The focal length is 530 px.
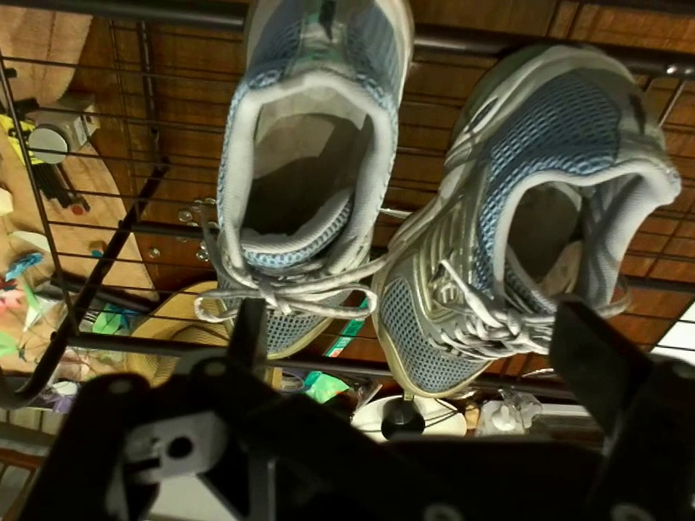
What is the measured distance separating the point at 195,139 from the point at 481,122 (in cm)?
46.9

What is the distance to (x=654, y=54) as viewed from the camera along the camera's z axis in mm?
300

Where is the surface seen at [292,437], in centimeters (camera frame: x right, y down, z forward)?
(-0.9, 2.9, 8.7)

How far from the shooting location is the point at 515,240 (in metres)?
0.326

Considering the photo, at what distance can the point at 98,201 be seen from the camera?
717 millimetres

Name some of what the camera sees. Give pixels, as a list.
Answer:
- shoe (310, 145)

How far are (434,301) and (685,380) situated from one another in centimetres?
21.2

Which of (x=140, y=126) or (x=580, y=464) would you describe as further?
(x=140, y=126)

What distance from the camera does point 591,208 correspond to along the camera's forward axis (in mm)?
298

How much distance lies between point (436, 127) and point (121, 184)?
0.426m

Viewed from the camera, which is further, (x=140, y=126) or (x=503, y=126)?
(x=140, y=126)

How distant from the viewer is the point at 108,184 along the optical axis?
703 millimetres

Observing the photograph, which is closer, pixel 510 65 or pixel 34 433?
pixel 510 65

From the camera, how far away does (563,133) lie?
0.813ft

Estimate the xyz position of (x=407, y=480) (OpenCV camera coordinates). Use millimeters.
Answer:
(8, 31, 75)

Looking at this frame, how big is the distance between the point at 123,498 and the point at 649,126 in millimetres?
246

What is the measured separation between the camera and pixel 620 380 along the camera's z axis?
13.2cm

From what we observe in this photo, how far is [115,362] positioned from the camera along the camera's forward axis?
2.877 ft
